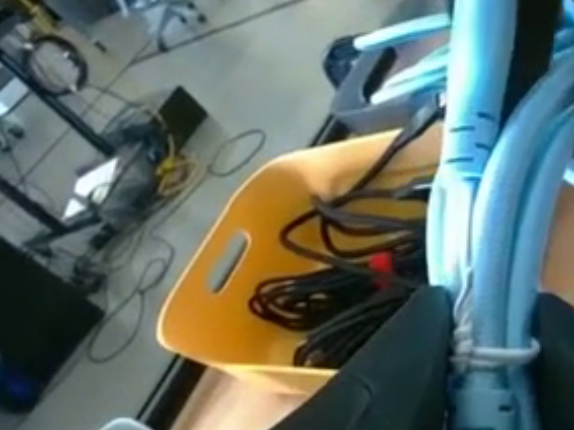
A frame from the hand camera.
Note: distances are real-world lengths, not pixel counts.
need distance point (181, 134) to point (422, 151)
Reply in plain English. My estimate is 375.4 cm.
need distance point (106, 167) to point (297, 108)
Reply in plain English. My estimate is 131.7 cm.
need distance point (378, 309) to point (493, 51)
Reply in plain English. My estimate is 28.2 cm.
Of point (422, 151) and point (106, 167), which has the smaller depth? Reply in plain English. Looks like point (422, 151).
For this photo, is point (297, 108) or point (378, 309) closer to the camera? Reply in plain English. Should be point (378, 309).
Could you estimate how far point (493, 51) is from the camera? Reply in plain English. About 11.7 cm.
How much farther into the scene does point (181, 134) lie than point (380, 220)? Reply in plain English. by 364.5 cm
